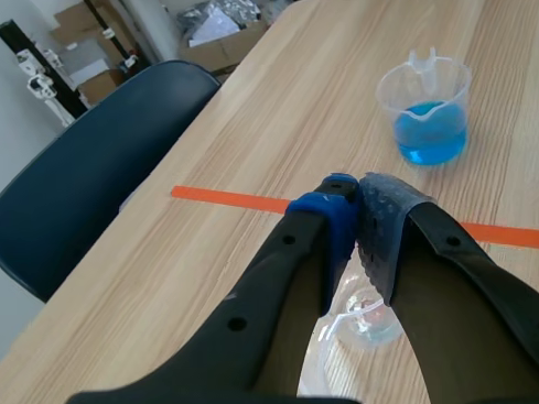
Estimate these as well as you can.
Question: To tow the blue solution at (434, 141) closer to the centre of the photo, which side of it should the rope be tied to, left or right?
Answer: left

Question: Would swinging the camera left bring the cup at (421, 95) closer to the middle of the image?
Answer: no

